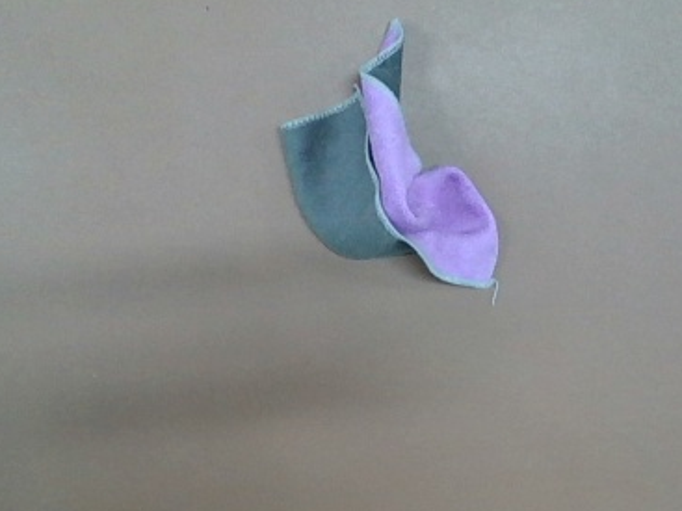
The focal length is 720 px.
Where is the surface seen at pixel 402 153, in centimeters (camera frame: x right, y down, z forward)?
(4.6, -7.5, 54.2)

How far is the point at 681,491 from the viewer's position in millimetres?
579

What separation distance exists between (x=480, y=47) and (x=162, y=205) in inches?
10.74

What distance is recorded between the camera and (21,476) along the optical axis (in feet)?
2.03

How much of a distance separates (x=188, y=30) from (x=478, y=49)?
0.715 ft

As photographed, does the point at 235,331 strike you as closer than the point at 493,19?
No

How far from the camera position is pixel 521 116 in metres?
0.55

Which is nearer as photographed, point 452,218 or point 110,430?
point 452,218

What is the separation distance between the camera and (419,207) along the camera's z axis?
55.0 cm

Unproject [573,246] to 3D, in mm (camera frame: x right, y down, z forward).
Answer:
(183, -7, 560)

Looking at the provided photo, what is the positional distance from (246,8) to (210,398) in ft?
1.01

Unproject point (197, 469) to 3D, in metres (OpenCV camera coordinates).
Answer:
(-0.122, 0.182, 0.606)

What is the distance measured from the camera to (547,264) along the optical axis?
564 mm

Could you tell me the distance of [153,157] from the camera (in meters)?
0.57

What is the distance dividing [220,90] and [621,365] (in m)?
0.39

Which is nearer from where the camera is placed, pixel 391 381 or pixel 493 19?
pixel 493 19

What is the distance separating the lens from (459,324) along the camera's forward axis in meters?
0.57

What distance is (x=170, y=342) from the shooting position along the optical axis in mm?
593

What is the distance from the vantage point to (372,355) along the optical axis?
1.913 ft

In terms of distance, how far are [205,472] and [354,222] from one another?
24.9 cm

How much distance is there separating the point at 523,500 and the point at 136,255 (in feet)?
1.25
